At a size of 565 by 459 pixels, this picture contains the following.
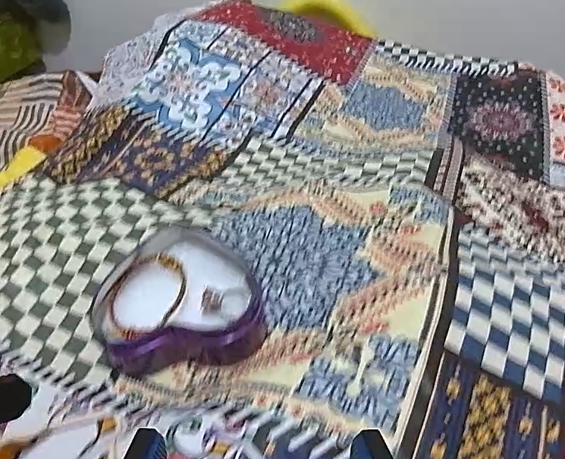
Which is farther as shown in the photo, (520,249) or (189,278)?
(520,249)

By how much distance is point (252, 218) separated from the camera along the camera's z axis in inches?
13.69

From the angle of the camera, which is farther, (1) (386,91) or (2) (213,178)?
(1) (386,91)

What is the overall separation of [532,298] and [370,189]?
0.161 m

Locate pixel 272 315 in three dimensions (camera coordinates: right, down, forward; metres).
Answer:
(-0.006, 0.052, 0.283)

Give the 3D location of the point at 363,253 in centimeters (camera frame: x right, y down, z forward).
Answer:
(5.5, 1.5, 31.4)

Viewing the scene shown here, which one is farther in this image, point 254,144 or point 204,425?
point 254,144

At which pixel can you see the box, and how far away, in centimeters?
(184,311), 25.6 centimeters

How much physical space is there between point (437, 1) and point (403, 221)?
3.715ft

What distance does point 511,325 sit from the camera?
0.250m

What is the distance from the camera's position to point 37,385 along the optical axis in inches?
9.87

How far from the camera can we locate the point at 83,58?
1.586m

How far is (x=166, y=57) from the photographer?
0.558 metres

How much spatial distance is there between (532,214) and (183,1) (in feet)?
4.351

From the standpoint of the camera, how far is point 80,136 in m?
0.539

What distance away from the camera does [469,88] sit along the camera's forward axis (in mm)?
658

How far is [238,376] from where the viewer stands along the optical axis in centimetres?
23.5

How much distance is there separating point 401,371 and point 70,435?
0.180 meters
